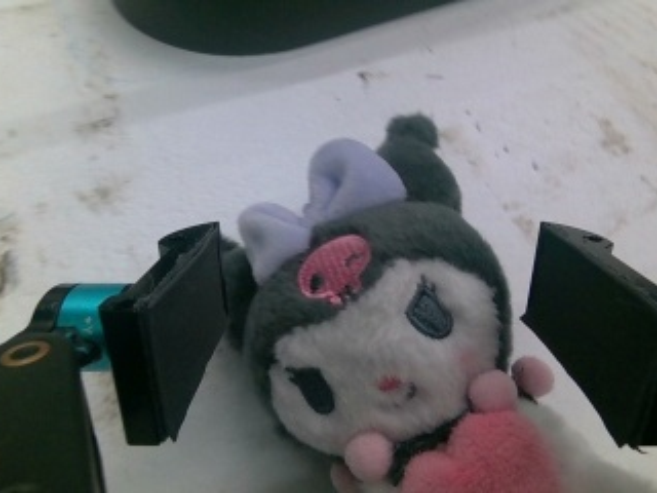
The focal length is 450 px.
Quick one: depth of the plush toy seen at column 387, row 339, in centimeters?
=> 9 centimeters
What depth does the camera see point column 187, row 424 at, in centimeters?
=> 13 centimeters
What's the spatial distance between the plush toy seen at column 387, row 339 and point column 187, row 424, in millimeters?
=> 78 millimeters
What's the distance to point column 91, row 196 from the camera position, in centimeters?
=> 17 centimeters
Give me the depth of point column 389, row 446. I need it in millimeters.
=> 85 millimeters
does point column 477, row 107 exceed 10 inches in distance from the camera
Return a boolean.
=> false
